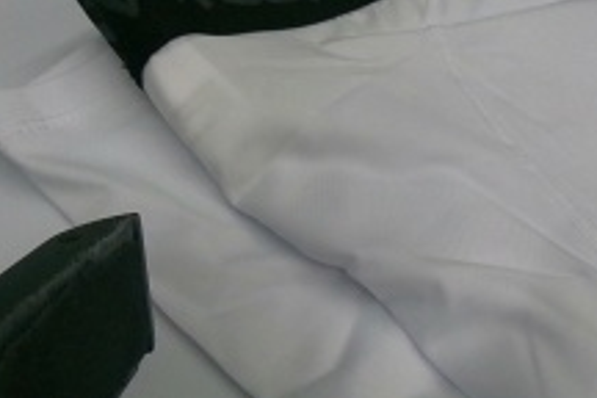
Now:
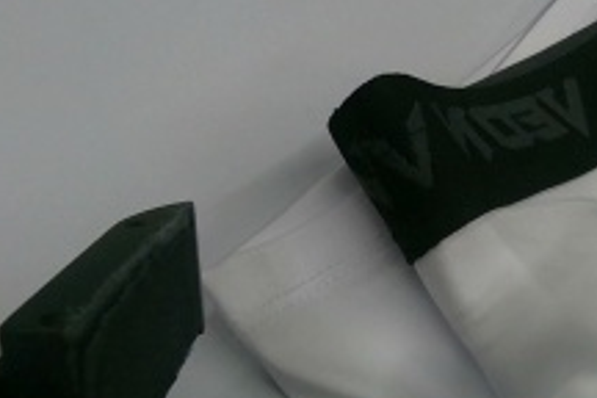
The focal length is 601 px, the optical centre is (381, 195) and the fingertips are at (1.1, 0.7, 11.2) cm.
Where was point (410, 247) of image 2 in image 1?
[133, 70]
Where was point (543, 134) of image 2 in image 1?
out of view
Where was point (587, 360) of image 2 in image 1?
[284, 144]
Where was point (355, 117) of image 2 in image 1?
out of view
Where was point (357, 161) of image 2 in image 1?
[92, 12]
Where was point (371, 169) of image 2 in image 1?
[100, 15]
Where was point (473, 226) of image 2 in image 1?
[175, 44]
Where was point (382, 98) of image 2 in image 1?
out of view
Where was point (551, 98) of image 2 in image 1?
out of view
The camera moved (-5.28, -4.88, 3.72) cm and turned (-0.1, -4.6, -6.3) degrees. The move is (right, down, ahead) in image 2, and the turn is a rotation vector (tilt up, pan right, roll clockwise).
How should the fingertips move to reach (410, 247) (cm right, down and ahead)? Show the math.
Match in image 1: (133, 70)
Lens distortion: small
Corrected for the turn = (133, 70) rotated by (0.1, 4.6, 6.3) degrees = (202, 49)
Disparity in x = 202 - 410 = -208 px
Pixels from centre = 202 - 381 = -179 px
Depth = (focal length * move right - pixels from centre * move ahead) / disparity = (601 * (-5.28) - (-179) * 3.72) / (-208) = (-3173.28 - (-665.88)) / (-208) = -2507.4 / (-208) = 12.1 cm
Right of the camera = (x - centre x) * depth / focal length = (410 - 381) * 12.1 / 601 = 0.6 cm
Down from the camera = (y - centre y) * depth / focal length = (247 - 195) * 12.1 / 601 = 1.0 cm
From the fingertips = (right, down, depth) - fingertips = (0.6, 1.0, 12.1) - (1.1, 0.7, 11.2) = (-0.5, 0.3, 0.9) cm
Is that point where the fingertips would close? maybe
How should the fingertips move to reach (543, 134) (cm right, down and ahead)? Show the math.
Match in image 1: out of view, so can't triangulate
Depth by eye ~ 15.3 cm
Right of the camera = (x - centre x) * depth / focal length = (543 - 381) * 15.3 / 601 = 4.1 cm
Down from the camera = (y - centre y) * depth / focal length = (134 - 195) * 15.3 / 601 = -1.6 cm
From the fingertips = (right, down, depth) - fingertips = (4.1, -1.6, 15.3) - (1.1, 0.7, 11.2) = (3.0, -2.3, 4.1) cm
Is that point where the fingertips would close? no
